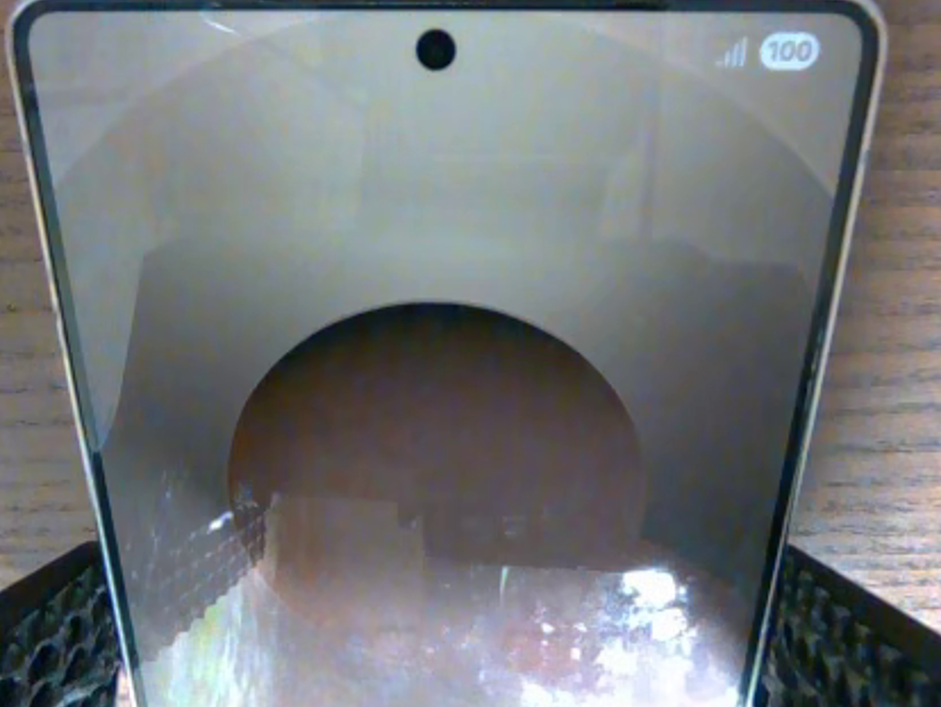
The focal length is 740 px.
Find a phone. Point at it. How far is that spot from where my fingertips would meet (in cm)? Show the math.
Where the fingertips would meet: at (431, 587), depth ≈ 9.5 cm
Phone: at (446, 214), depth ≈ 7.4 cm
Forward = object depth − fingertip depth = 7.4 − 9.5 = -2.1 cm
Right of the fingertips ≈ 0.2 cm
Down from the fingertips ≈ -4.5 cm
Total distance = √(forward² + right² + down²) = √((-2.1)² + 0.2² + (-4.5)²) = 5.0 cm
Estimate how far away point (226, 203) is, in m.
0.07
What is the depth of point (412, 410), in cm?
8.2
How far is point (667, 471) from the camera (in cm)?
8.5
